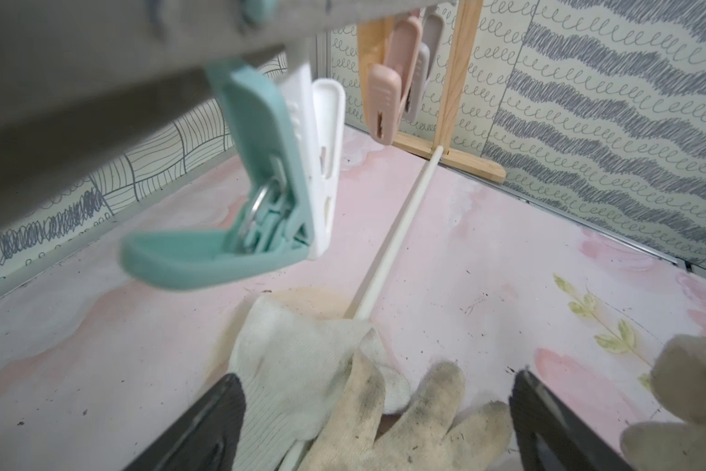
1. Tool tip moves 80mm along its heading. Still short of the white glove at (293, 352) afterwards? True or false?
true
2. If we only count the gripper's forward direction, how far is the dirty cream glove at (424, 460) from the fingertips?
approximately 55mm
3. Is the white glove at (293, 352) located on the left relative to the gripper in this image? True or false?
true
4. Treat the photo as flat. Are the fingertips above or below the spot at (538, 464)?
above
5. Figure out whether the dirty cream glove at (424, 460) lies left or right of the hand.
right
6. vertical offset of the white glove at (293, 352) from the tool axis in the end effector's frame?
down: 104mm
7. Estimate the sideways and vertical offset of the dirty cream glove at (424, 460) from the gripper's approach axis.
right: 32mm; down: 147mm
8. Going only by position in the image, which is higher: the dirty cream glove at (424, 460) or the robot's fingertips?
the robot's fingertips
